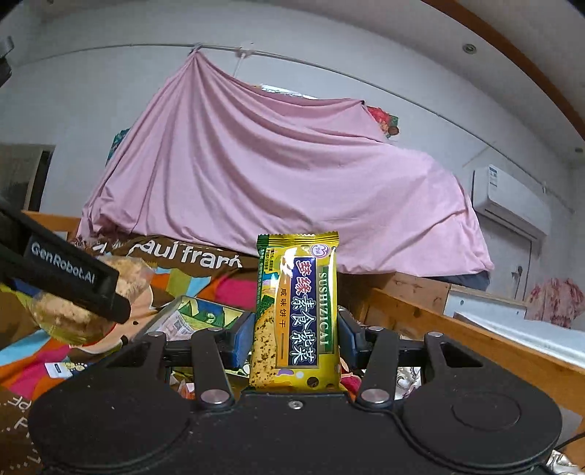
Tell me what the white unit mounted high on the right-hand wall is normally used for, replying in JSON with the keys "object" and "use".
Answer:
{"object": "air conditioner", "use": "cooling the air in a room"}
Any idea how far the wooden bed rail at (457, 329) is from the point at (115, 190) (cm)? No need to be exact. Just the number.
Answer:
116
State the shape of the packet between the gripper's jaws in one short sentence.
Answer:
It is an upright rectangle.
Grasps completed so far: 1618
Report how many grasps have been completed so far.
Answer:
1618 grasps
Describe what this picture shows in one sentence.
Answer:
A black gripper holds up a shiny yellow and dark packet in a room with patterned fabric, wooden furniture, a hanging pink cloth and a wall-mounted air conditioner.
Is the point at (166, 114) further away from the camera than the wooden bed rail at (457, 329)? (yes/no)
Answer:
Yes.
